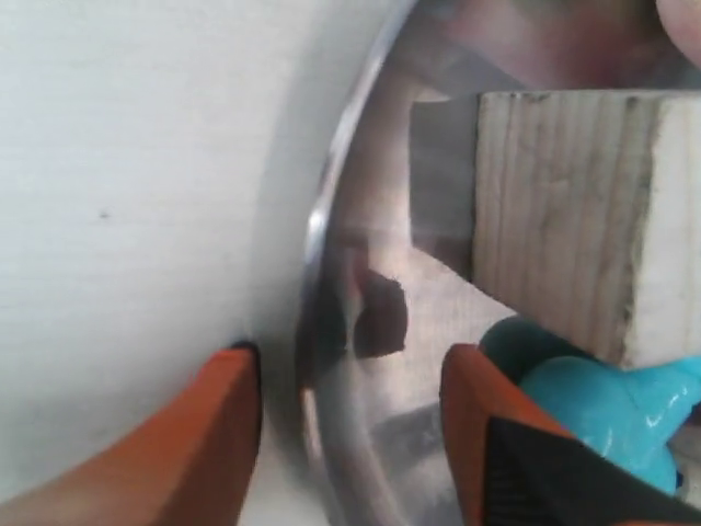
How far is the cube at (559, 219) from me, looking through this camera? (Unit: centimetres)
10.7 cm

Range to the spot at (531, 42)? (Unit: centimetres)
12.5 cm

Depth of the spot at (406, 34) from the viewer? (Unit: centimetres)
11.2 cm

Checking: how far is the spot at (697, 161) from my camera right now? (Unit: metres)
0.090 m

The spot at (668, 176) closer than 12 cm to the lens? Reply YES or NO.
YES

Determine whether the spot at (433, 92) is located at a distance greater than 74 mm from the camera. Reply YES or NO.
YES

